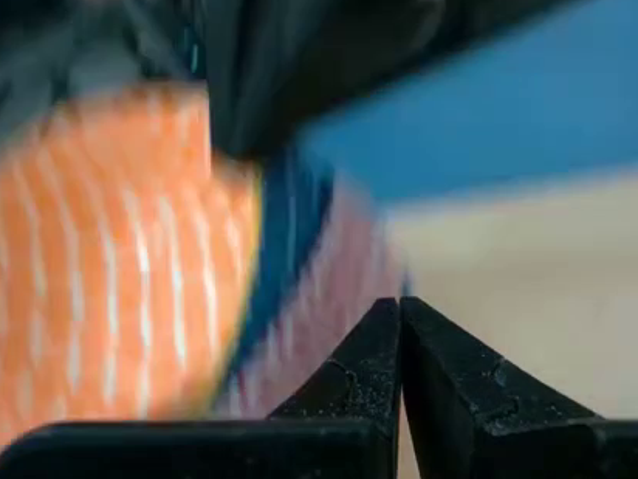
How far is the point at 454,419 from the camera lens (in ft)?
0.214

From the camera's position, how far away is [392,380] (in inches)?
2.70

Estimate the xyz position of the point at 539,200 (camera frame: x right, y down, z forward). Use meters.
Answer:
(0.113, -0.020, 0.250)

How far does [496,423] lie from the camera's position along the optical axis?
0.056m

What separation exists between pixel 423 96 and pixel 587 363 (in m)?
0.285

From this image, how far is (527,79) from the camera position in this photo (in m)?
0.376

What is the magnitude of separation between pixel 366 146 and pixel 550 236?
0.200 meters

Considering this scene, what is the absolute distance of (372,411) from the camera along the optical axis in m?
0.060

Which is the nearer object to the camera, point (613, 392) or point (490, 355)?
point (490, 355)

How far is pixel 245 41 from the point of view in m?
0.108

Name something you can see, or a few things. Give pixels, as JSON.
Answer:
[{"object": "blurred orange bowl", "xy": [84, 276]}]

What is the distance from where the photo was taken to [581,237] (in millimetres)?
226

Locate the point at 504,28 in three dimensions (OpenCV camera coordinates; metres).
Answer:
(0.164, -0.187, 0.431)

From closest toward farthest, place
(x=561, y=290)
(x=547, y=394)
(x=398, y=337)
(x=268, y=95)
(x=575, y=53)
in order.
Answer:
(x=547, y=394) < (x=398, y=337) < (x=268, y=95) < (x=561, y=290) < (x=575, y=53)

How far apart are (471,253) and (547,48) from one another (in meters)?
0.238

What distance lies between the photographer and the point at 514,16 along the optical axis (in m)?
0.429

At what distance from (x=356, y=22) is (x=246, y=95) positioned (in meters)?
0.030

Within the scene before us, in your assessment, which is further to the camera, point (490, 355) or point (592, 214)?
point (592, 214)
